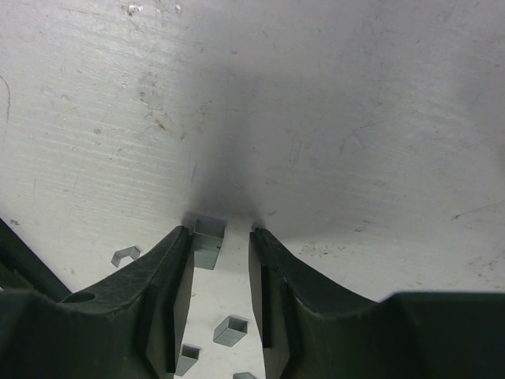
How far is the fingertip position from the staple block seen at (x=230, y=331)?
About 81 millimeters straight-line.
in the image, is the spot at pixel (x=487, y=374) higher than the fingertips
No.
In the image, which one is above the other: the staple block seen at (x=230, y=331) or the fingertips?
In the image, the fingertips are above the staple block seen at (x=230, y=331).
